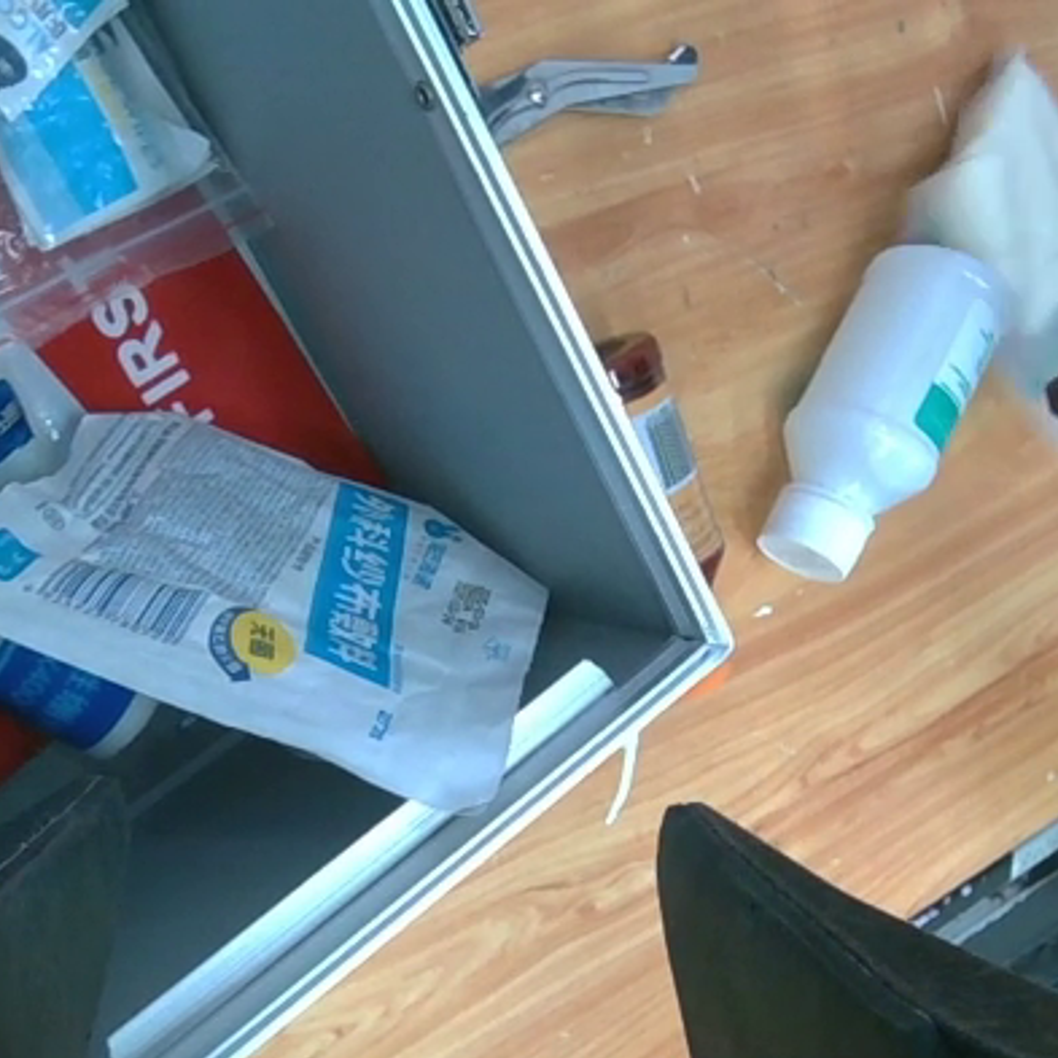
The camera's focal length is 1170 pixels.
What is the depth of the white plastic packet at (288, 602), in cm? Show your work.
True size ≈ 11.0 cm
Opposite edges: (5, 491), (519, 692)
Size in pixels = √((519 − 5)² + (692 − 491)²) = 552 px
Depth = focal length × true size ÷ size in pixels = 1170 × 11.0 ÷ 552 = 23.3 cm
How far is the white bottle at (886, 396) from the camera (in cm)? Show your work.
True size ≈ 10.3 cm
Opposite edges: (799, 572), (958, 254)
Size in pixels = √((958 − 799)² + (572 − 254)²) = 356 px
Depth = focal length × true size ÷ size in pixels = 1170 × 10.3 ÷ 356 = 33.9 cm
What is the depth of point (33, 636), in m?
0.207
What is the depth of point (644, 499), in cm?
21.1
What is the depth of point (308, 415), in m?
0.295
